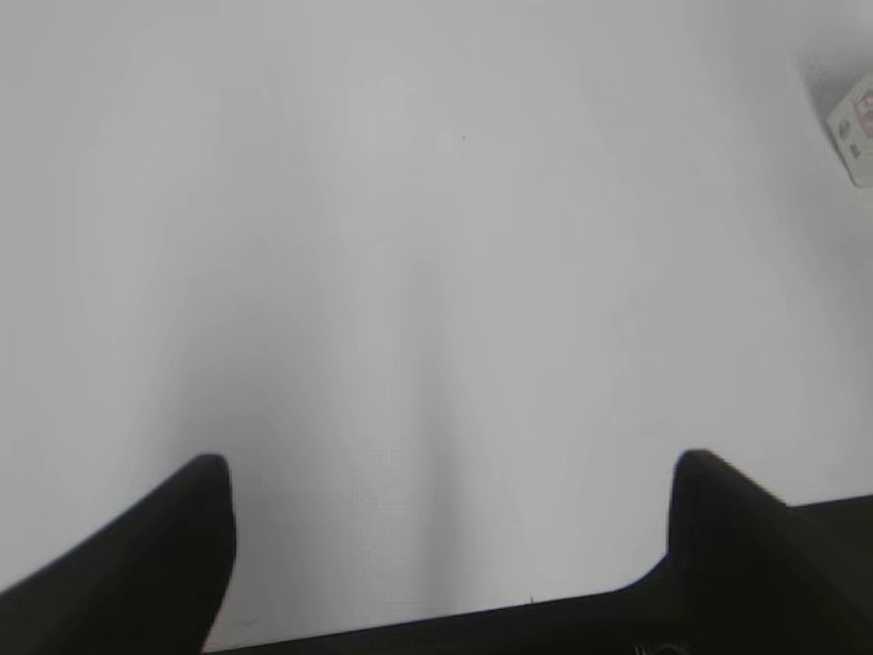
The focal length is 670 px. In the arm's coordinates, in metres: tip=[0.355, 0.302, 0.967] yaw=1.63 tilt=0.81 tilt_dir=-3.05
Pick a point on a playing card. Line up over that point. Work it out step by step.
Playing card: at (857, 126)
Going straight down, the gripper lands at: (456, 574)
Error right in the image ≈ 0.225 m
Error up in the image ≈ 0.238 m
Image right, in the arm's axes = (cos(yaw), sin(yaw)) = (cos(1.63), sin(1.63)) = (-0.059, 0.998)
Image up, in the arm's axes = (-sin(yaw), cos(yaw)) = (-0.998, -0.059)
Move = error right · image right + error up · image up = 0.225 · (-0.059, 0.998) + 0.238 · (-0.998, -0.059) = (-0.251, 0.211) m
New position = tip + move = (0.355, 0.302) + (-0.251, 0.211) = (0.104, 0.513) m
Length of the move = √((-0.251)² + 0.211²) = 0.328 m
Lined up before the move (within 0.02 m)? 0.328 ≥ 0.02, so no
